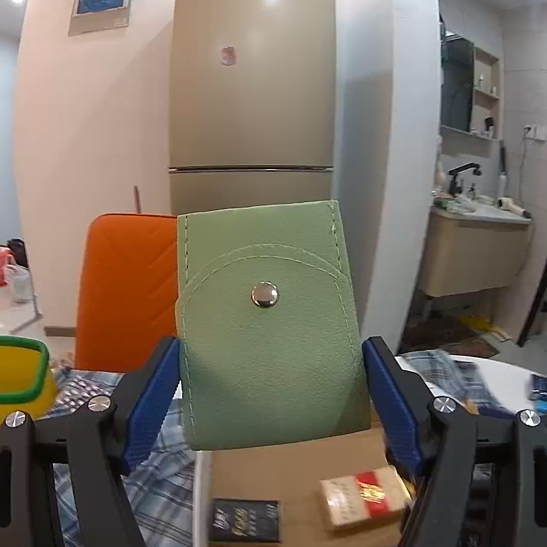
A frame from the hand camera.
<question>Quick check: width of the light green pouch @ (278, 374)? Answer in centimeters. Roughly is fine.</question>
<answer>Roughly 7 cm.</answer>
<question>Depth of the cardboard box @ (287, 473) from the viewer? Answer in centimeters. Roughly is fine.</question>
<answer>Roughly 28 cm from the viewpoint.</answer>
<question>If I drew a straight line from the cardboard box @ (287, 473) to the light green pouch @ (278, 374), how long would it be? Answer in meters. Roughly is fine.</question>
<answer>0.26 m or so.</answer>
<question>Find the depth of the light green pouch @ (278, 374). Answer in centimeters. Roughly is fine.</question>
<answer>Roughly 11 cm from the viewpoint.</answer>
